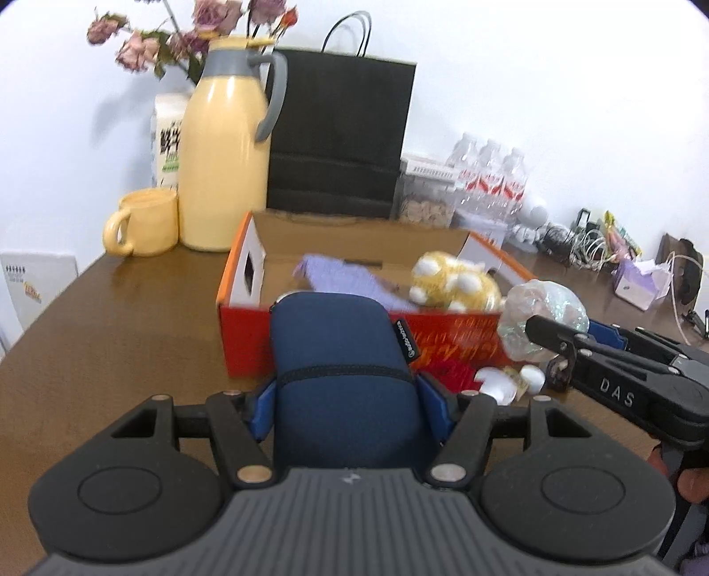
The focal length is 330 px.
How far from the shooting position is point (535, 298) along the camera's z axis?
209mm

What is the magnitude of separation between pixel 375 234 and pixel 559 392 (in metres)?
0.310

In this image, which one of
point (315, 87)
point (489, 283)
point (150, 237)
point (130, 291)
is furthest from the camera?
point (315, 87)

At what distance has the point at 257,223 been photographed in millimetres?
415

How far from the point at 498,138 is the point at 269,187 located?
515 millimetres

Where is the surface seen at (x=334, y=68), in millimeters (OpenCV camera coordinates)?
(-31, -392, 471)

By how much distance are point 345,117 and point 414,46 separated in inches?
9.87

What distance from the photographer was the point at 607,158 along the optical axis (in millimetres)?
664

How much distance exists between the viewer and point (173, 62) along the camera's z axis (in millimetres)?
388

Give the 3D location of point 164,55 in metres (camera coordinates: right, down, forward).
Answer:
(-0.312, -0.400, 0.373)

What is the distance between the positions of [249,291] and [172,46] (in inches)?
19.29

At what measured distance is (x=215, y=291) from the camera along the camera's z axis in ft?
1.187

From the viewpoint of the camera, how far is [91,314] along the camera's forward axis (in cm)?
28.1

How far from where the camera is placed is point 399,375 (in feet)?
0.436

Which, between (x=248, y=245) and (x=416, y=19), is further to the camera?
(x=416, y=19)

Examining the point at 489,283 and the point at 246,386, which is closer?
the point at 246,386

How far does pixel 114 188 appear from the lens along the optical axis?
2.004 ft

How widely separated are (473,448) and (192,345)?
273mm

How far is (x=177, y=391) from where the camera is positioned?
0.749 feet

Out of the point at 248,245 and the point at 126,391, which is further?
the point at 248,245

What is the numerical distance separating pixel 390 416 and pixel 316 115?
0.535m

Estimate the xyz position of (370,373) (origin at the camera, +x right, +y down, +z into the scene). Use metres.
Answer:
(0.007, 0.031, 0.130)

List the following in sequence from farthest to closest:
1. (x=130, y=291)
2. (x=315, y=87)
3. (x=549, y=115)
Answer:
(x=549, y=115)
(x=315, y=87)
(x=130, y=291)
